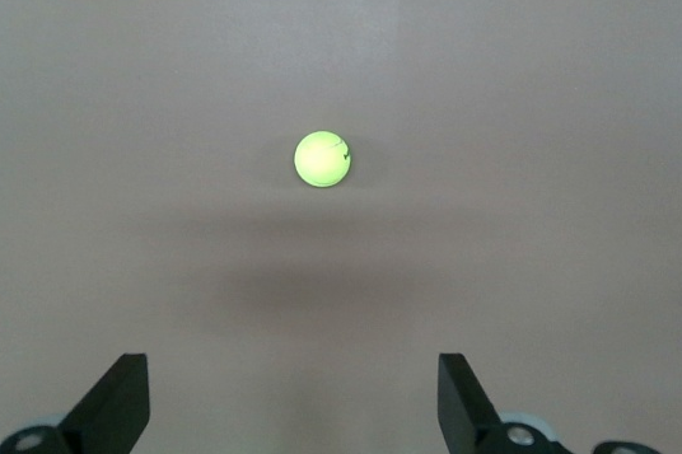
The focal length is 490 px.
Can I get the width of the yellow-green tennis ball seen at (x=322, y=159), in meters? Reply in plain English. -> From the image, the width of the yellow-green tennis ball seen at (x=322, y=159) is estimated at 0.066 meters.
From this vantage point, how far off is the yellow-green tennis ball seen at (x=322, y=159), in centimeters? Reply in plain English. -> The estimated depth of the yellow-green tennis ball seen at (x=322, y=159) from the camera is 54.7 centimeters.
